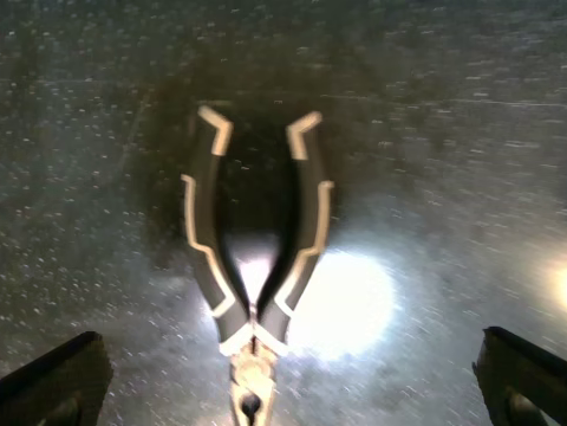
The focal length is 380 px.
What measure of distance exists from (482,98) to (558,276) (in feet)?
0.30

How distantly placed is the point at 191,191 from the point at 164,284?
4.6 centimetres

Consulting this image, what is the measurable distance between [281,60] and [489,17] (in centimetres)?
8.6

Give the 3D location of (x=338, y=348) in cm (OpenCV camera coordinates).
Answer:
(2.5, 6.1, 17.3)

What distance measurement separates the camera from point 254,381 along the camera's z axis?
0.16 meters

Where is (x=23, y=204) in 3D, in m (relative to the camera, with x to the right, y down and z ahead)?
(-0.102, -0.003, 0.149)

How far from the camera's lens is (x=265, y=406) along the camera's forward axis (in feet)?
0.54

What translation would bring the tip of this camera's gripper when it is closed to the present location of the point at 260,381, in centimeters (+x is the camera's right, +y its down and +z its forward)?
(-1.0, 3.5, 6.5)

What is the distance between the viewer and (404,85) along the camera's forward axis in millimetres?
155

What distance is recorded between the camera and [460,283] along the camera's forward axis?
0.568 ft

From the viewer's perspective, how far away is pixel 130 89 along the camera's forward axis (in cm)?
14.5

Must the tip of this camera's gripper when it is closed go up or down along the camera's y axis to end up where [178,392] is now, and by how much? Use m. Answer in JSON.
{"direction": "down", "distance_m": 0.043}

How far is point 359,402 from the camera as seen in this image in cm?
17.9

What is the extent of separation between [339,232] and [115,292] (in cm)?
9.7

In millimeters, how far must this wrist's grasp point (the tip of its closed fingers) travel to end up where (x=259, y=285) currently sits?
68

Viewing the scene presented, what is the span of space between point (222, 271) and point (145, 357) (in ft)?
0.18

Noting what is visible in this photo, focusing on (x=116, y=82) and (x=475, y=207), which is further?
(x=475, y=207)

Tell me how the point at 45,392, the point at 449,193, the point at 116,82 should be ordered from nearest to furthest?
the point at 45,392, the point at 116,82, the point at 449,193

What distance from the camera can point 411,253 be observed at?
0.551 feet

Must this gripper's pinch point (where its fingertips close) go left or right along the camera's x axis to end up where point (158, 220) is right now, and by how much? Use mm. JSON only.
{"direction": "left", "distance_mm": 51}

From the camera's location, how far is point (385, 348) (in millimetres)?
175

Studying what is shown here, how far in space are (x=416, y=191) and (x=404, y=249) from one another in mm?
26

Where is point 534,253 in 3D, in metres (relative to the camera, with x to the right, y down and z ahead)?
(0.115, 0.019, 0.174)

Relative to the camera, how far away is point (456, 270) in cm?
17.2

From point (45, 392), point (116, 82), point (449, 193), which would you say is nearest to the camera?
point (45, 392)

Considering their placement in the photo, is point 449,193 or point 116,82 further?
point 449,193

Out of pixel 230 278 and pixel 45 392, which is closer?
pixel 45 392
